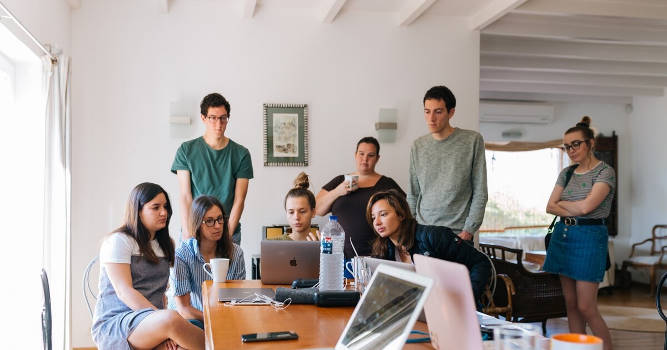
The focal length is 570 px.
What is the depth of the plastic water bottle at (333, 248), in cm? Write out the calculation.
Endpoints: (333, 215), (330, 290)
True size: about 29.1 cm
Apparent size = sqrt((333 - 330)^2 + (290 - 215)^2) = 75 px
Depth = focal length * true size / apparent size = 570 * 29.1 / 75 = 221.2 cm
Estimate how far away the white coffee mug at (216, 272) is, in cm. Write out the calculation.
Endpoints: (203, 269), (228, 269)
True size: about 11.0 cm
Apparent size = 228 - 203 = 25 px
Depth = focal length * true size / apparent size = 570 * 11.0 / 25 = 250.8 cm
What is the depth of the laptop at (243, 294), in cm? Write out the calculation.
Endpoints: (217, 295), (275, 292)
True size: about 21.8 cm
Apparent size = sqrt((275 - 217)^2 + (295 - 292)^2) = 58 px
Depth = focal length * true size / apparent size = 570 * 21.8 / 58 = 214.2 cm
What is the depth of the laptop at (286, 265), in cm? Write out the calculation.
Endpoints: (260, 261), (319, 261)
True size: about 25.9 cm
Apparent size = 319 - 260 = 59 px
Depth = focal length * true size / apparent size = 570 * 25.9 / 59 = 250.2 cm
